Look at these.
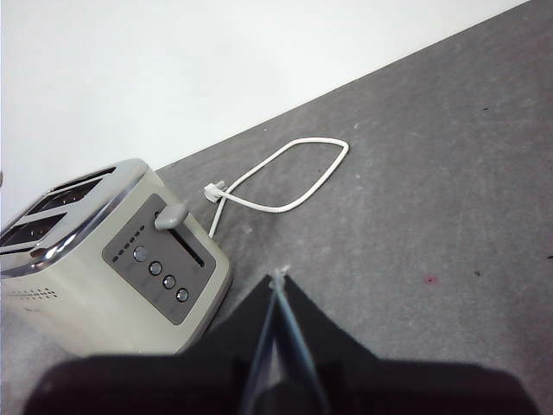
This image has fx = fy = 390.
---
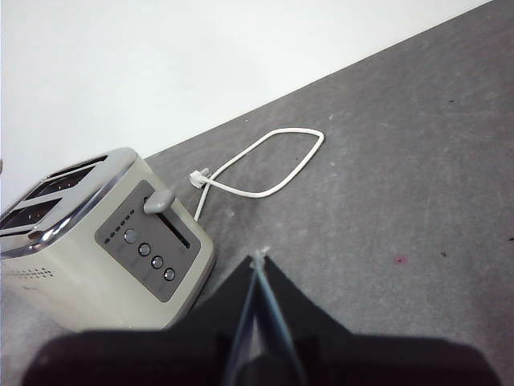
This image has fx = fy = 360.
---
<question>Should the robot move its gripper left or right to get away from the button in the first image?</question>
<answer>Right</answer>
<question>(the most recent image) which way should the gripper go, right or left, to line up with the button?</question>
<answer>Left</answer>
